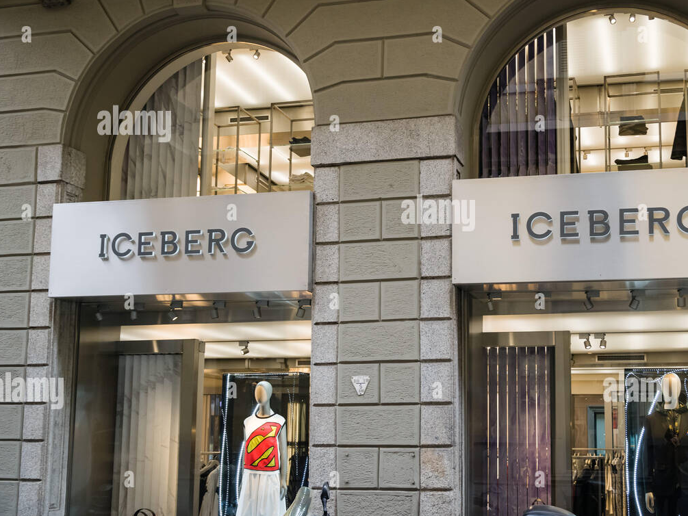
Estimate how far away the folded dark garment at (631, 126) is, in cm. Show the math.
Endpoints: (618, 127), (647, 127)
True size ≈ 33.8 cm
Apparent size = 647 - 618 = 29 px
Focal length ≈ 880 px
Distance = focal length * true size / apparent size = 880 * 33.8 / 29 = 1025.7 cm
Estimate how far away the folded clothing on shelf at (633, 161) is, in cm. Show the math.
Endpoints: (614, 161), (648, 158)
True size ≈ 38.3 cm
Apparent size = sqrt((648 - 614)^2 + (161 - 158)^2) = 34 px
Distance = focal length * true size / apparent size = 880 * 38.3 / 34 = 991.3 cm
